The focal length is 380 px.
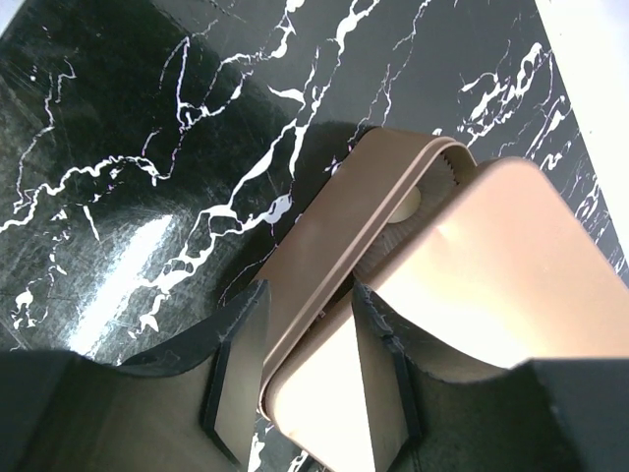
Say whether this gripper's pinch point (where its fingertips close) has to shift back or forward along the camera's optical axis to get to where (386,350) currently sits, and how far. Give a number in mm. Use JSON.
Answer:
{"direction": "back", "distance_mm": 69}

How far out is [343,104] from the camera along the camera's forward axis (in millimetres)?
229

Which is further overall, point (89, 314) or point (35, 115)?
point (89, 314)

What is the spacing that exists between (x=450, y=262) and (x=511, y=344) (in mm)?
70

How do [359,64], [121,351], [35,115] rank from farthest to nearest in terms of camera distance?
1. [359,64]
2. [121,351]
3. [35,115]

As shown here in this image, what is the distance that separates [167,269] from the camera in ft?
0.67

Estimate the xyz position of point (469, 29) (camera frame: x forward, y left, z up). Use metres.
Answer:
(0.264, -0.107, 0.146)

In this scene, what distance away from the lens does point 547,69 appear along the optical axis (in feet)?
1.07

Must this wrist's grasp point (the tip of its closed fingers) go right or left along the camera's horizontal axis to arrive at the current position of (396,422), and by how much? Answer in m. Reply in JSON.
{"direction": "right", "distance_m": 0.017}

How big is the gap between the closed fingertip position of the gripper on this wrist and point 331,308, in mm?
49

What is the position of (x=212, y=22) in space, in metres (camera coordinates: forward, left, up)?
(0.176, 0.048, 0.101)

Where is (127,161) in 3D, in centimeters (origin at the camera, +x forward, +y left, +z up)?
(17.6, 8.7, 3.6)

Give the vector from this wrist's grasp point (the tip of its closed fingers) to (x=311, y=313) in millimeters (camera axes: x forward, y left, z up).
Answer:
(38, 0, -17)

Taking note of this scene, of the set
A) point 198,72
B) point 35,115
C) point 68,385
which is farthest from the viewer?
point 198,72

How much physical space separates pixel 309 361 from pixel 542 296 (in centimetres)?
13.5

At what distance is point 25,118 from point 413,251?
0.17 meters

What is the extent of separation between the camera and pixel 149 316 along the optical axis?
206 mm

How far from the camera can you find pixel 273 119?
0.682ft

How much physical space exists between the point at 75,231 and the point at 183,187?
0.05m

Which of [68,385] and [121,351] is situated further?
[121,351]

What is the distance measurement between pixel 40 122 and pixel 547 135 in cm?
39.6

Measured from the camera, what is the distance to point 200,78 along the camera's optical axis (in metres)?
0.18

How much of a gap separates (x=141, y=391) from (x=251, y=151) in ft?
0.58

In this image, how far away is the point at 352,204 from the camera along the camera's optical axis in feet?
0.69

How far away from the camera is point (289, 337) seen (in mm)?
186

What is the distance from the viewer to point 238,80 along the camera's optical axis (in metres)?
0.19

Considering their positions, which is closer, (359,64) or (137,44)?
(137,44)
